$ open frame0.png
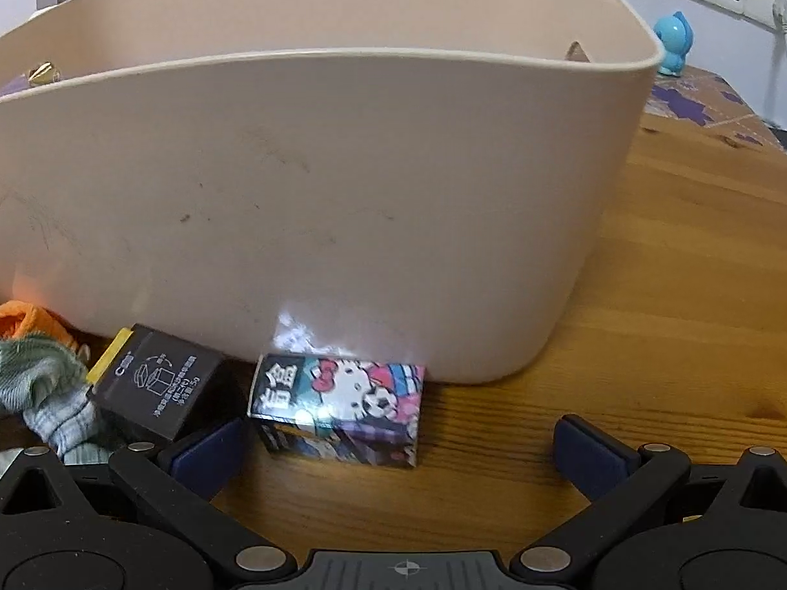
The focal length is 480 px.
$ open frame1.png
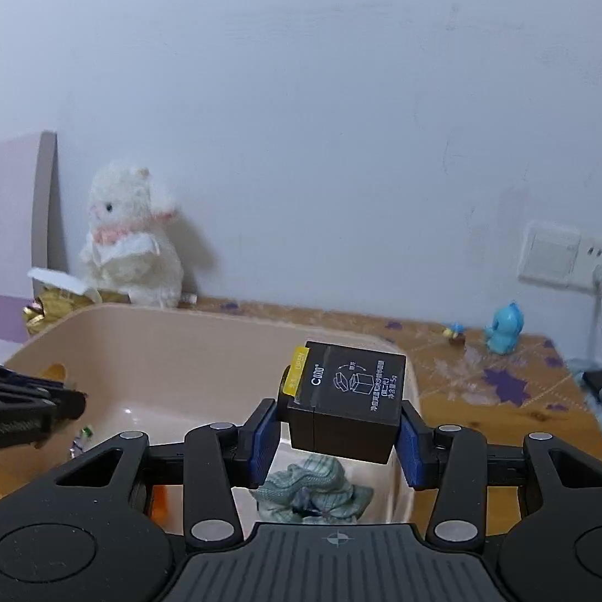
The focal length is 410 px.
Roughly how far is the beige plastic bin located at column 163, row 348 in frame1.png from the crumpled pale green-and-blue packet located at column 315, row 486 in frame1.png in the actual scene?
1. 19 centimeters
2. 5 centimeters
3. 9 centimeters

1. 19 centimeters

